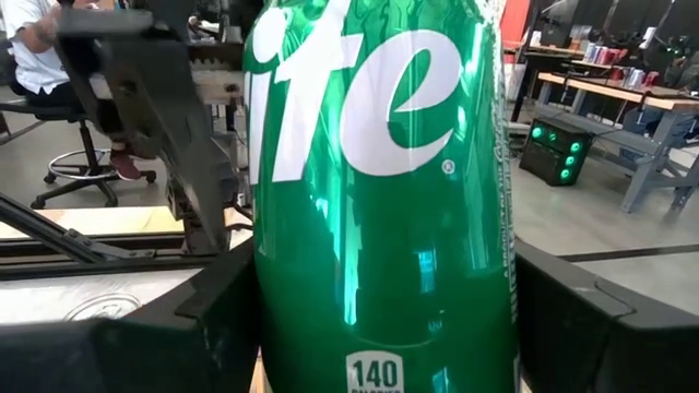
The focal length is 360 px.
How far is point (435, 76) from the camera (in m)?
0.069
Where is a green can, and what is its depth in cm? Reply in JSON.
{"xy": [375, 91], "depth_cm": 6.9}
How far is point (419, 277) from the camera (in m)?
0.070
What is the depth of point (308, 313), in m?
0.074
